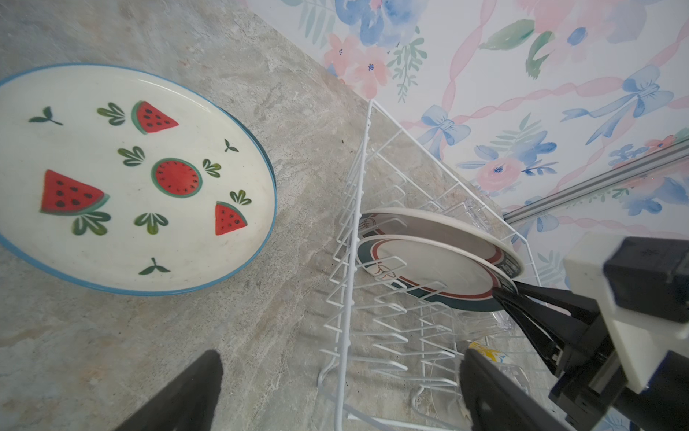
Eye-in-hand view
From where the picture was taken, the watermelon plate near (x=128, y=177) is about 202 mm away.
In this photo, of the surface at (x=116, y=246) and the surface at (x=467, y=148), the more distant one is the surface at (x=467, y=148).
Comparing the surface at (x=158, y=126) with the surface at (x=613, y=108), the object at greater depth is the surface at (x=613, y=108).
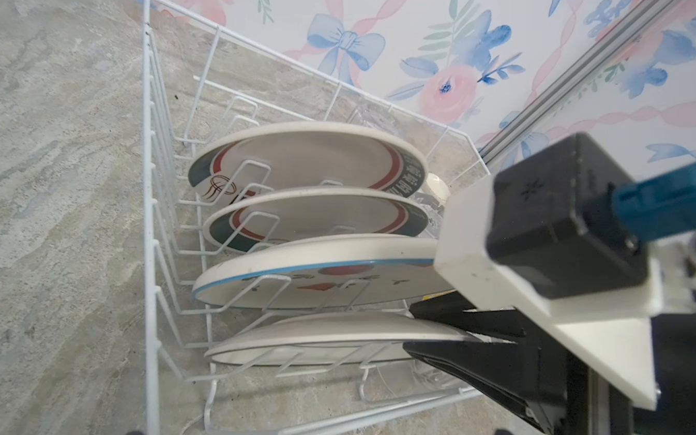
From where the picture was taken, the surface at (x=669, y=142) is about 697 mm away.
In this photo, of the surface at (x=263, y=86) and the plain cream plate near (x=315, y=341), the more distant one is the surface at (x=263, y=86).
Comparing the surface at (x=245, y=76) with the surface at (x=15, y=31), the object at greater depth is the surface at (x=245, y=76).
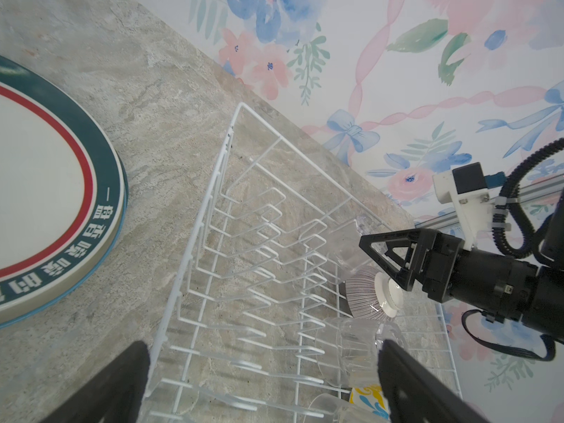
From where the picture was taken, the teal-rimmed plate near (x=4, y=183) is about 168 mm away.
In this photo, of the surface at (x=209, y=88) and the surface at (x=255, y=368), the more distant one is the surface at (x=209, y=88).
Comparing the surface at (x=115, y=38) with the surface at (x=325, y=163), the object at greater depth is the surface at (x=325, y=163).
